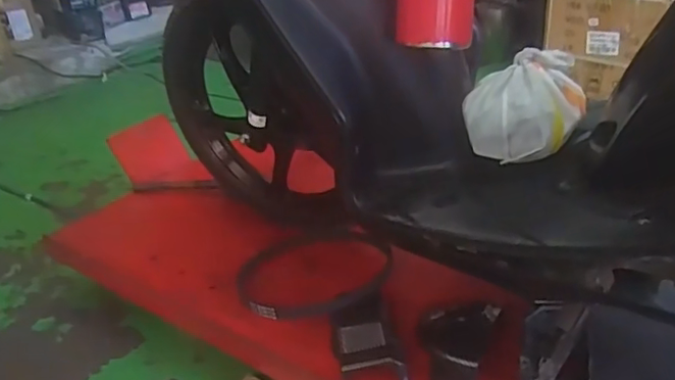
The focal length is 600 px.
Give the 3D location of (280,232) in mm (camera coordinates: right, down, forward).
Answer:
(-105, 80, 1126)

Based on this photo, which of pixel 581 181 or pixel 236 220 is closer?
pixel 581 181

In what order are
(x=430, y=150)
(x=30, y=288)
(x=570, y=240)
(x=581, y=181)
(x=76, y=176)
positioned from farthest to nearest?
(x=76, y=176) > (x=30, y=288) > (x=430, y=150) > (x=581, y=181) > (x=570, y=240)

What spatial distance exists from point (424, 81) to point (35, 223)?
1.216 metres

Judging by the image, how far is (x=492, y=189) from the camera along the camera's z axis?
72.5 cm

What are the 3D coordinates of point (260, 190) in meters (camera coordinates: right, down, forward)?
(-0.148, 0.002, 1.175)

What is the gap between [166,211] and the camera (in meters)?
1.234

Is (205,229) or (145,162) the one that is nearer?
(205,229)

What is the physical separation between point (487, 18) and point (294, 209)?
194.4cm

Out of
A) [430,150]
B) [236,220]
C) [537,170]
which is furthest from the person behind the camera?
[236,220]

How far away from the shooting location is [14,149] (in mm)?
1973

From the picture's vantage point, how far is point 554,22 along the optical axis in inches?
82.51

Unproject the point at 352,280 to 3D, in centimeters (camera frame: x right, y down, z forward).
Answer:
(2.7, 16.1, 105.6)

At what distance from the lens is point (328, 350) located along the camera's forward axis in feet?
2.842

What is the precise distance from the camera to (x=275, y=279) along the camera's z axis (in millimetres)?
1053

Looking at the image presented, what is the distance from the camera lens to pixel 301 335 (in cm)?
88.7

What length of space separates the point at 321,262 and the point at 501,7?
2000mm

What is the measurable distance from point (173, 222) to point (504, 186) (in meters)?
0.715

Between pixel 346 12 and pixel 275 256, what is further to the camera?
pixel 275 256

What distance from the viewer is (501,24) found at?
269.6cm

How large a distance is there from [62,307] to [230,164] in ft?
1.525

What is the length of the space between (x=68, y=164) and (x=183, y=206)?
76.5cm

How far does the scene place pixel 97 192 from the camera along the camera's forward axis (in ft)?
5.586
